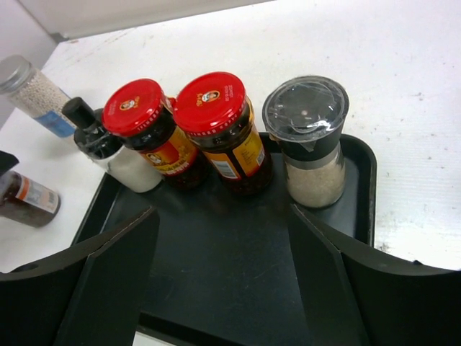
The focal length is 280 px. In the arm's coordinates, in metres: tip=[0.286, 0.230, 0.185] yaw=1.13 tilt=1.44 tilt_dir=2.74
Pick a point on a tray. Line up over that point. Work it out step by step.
Tray: at (223, 284)
Spot straight below the gripper: (281, 277)
Offset right in the image ≈ -0.061 m
Offset up in the image ≈ -0.001 m
Image right, in the arm's axes = (cos(yaw), sin(yaw)) = (cos(1.13), sin(1.13)) = (0.427, 0.904)
Image up, in the arm's axes = (-sin(yaw), cos(yaw)) = (-0.904, 0.427)
Move = offset right × image right + offset up × image up = -0.061 × (0.427, 0.904) + (-0.001) × (-0.904, 0.427) = (-0.025, -0.056) m
New position = tip + move = (0.286, 0.230) + (-0.025, -0.056) = (0.261, 0.174) m
Length of the move = √((-0.025)² + (-0.056)²) = 0.061 m
Already lined up (within 0.02 m)? 0.061 ≥ 0.02, so no
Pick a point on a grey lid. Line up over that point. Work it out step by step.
Grey lid: at (307, 107)
Spot straight below the gripper: (281, 277)
Offset right in the image ≈ 0.054 m
Offset up in the image ≈ 0.086 m
Image right, in the arm's axes = (cos(yaw), sin(yaw)) = (cos(1.13), sin(1.13)) = (0.427, 0.904)
Image up, in the arm's axes = (-sin(yaw), cos(yaw)) = (-0.904, 0.427)
Move = offset right × image right + offset up × image up = 0.054 × (0.427, 0.904) + 0.086 × (-0.904, 0.427) = (-0.055, 0.086) m
New position = tip + move = (0.286, 0.230) + (-0.055, 0.086) = (0.231, 0.316) m
Length of the move = √((-0.055)² + 0.086²) = 0.102 m
Already lined up (within 0.02 m)? 0.102 ≥ 0.02, so no
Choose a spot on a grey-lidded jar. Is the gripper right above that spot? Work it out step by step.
Grey-lidded jar: at (24, 86)
Spot straight below the gripper: (281, 277)
Offset right in the image ≈ -0.284 m
Offset up in the image ≈ 0.234 m
Image right, in the arm's axes = (cos(yaw), sin(yaw)) = (cos(1.13), sin(1.13)) = (0.427, 0.904)
Image up, in the arm's axes = (-sin(yaw), cos(yaw)) = (-0.904, 0.427)
Move = offset right × image right + offset up × image up = -0.284 × (0.427, 0.904) + 0.234 × (-0.904, 0.427) = (-0.333, -0.157) m
New position = tip + move = (0.286, 0.230) + (-0.333, -0.157) = (-0.047, 0.073) m
Length of the move = √((-0.333)² + (-0.157)²) = 0.368 m
Lined up (within 0.02 m)? 0.368 ≥ 0.02, so no
